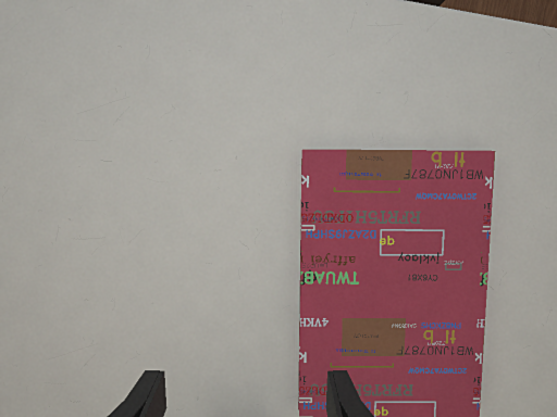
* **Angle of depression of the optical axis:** 84 deg
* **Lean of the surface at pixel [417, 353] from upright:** 90 deg
